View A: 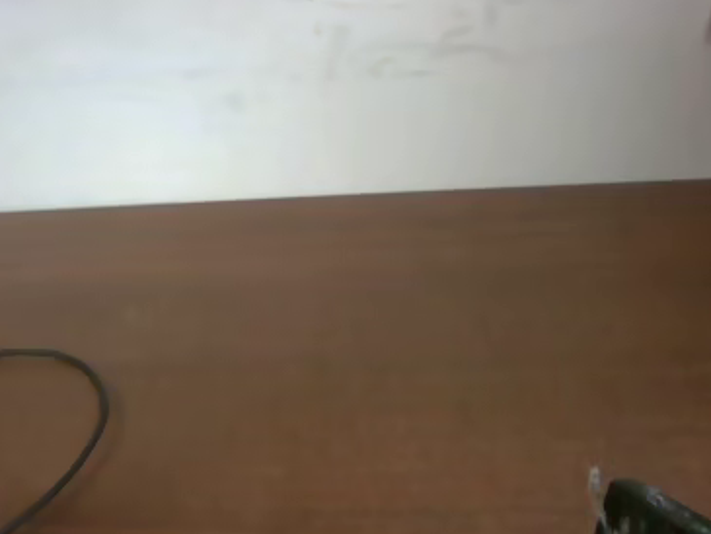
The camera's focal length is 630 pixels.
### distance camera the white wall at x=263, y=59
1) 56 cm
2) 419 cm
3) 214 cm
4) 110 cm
1

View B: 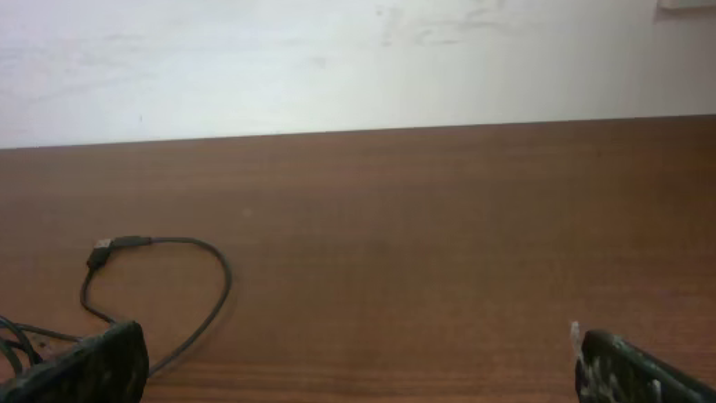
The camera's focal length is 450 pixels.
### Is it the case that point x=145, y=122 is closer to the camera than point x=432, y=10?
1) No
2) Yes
1

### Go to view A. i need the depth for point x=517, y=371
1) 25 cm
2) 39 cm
2

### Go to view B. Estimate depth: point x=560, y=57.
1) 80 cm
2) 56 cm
2

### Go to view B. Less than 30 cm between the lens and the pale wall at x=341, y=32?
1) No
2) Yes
1

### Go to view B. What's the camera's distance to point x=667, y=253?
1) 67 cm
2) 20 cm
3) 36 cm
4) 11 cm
3

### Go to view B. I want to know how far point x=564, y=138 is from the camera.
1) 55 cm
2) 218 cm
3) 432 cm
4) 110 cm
1

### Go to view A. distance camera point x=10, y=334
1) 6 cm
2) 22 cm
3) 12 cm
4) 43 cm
4

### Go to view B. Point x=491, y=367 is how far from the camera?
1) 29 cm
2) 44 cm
1

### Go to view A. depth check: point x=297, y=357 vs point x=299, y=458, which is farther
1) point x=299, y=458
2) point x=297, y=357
2

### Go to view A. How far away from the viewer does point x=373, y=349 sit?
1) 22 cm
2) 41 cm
2

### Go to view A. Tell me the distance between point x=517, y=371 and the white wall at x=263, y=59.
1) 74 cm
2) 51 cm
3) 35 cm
3

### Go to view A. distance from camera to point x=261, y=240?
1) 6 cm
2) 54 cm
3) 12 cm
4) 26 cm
2

